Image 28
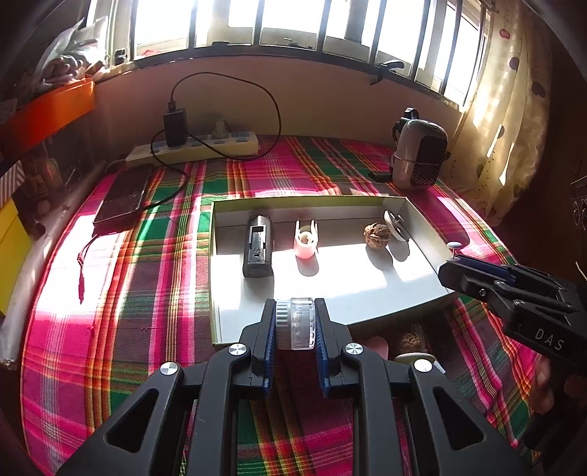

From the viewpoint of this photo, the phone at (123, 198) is 24.3 centimeters away.
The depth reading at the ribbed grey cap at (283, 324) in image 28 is 10.3 centimeters.
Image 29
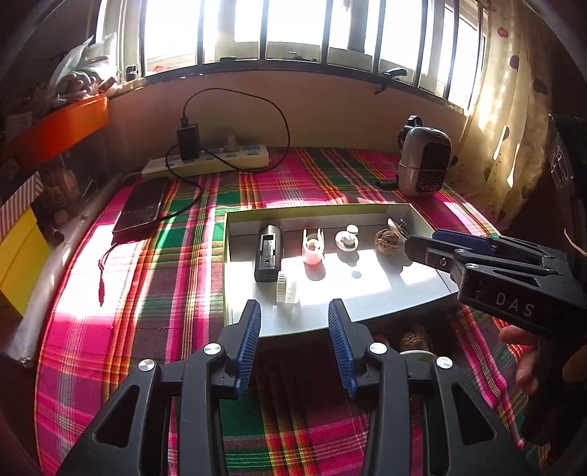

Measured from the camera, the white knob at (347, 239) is 24.3 centimeters away.
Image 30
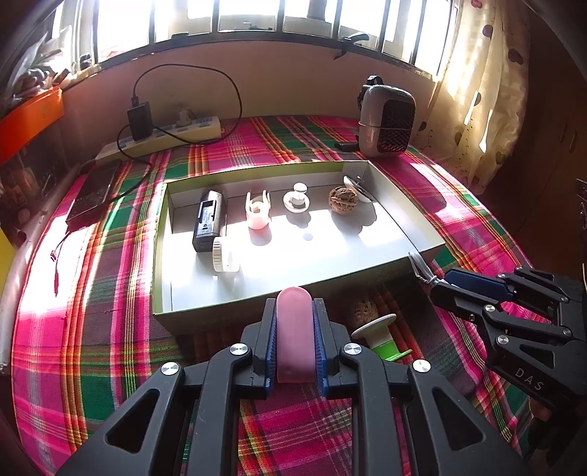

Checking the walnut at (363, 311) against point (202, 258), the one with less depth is the walnut at (363, 311).
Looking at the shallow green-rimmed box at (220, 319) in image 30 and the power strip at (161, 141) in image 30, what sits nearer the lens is the shallow green-rimmed box.
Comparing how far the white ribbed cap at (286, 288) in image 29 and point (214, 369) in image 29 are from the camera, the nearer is point (214, 369) in image 29.
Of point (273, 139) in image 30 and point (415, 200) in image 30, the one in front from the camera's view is point (415, 200) in image 30.
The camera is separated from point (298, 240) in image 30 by 20.9 centimeters.
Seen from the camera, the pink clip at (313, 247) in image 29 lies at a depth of 23.8 centimeters.
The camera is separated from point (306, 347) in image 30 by 9.6 centimeters.
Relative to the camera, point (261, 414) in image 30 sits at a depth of 11.2 centimeters.
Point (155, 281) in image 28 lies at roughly 18.3 centimeters from the camera.
